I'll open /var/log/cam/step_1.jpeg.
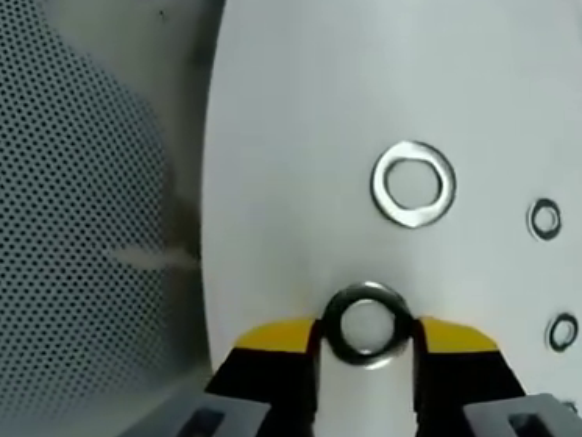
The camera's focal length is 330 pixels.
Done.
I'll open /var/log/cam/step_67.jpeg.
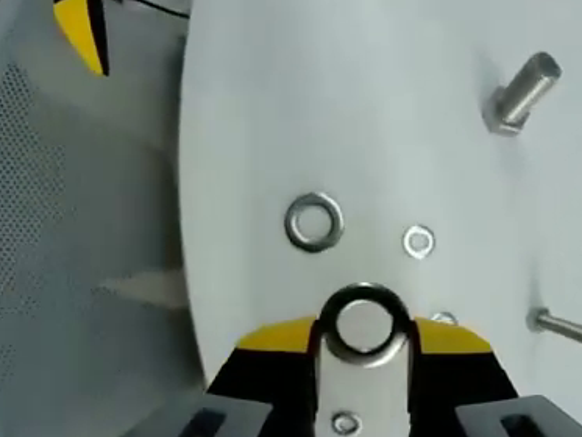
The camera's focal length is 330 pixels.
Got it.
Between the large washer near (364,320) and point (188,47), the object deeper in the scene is point (188,47).
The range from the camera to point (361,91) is 8 inches.
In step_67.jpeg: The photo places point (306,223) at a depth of 8 inches.
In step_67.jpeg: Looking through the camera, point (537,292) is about 6 inches away.
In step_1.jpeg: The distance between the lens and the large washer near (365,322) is 5 inches.
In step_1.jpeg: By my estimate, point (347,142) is 5 inches from the camera.
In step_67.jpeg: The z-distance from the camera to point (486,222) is 7 inches.
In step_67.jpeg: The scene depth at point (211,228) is 9 inches.
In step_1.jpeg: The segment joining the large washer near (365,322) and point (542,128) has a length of 5 inches.
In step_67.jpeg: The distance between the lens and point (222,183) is 9 inches.
